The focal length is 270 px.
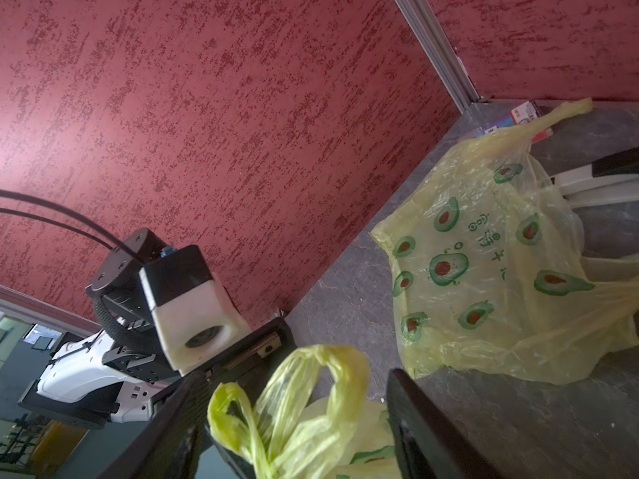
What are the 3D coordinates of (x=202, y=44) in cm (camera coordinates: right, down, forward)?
(-22.4, -34.6, 48.3)

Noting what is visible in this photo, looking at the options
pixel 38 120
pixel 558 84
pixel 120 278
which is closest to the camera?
pixel 120 278

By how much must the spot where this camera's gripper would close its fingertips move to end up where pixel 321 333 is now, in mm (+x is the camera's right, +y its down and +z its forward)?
(11, 156, 545)

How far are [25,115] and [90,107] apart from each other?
0.357ft

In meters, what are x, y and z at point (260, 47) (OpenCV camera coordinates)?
(-0.119, -0.356, 0.519)

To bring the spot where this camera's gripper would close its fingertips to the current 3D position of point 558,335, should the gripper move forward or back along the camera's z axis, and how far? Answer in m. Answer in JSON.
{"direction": "forward", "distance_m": 0.235}

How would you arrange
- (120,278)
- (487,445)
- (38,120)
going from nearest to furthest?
(120,278), (487,445), (38,120)

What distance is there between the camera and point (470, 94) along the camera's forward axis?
0.688m

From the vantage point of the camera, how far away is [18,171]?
1.518 ft

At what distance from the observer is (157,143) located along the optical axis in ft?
1.724

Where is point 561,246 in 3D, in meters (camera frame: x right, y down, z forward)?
(0.308, 0.008, 0.380)

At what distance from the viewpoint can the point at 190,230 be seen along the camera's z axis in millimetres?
624

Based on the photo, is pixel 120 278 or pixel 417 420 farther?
pixel 120 278

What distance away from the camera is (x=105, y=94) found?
18.19 inches

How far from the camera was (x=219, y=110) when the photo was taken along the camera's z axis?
53.8cm

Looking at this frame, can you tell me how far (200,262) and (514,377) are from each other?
1.374 ft

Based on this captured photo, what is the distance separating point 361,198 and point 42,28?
0.707 m

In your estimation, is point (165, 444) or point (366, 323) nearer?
point (165, 444)

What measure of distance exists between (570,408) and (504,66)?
559 millimetres

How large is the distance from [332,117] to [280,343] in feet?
1.802

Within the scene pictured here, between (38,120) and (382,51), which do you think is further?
(382,51)

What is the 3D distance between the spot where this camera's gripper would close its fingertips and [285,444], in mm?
44

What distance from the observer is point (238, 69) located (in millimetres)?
521

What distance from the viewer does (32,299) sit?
1.864 feet

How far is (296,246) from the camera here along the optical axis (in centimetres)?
74.0

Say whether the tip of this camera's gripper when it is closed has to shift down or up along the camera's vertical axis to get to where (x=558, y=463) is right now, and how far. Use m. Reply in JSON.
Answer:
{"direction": "down", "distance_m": 0.171}

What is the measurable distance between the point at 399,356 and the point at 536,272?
23.1cm
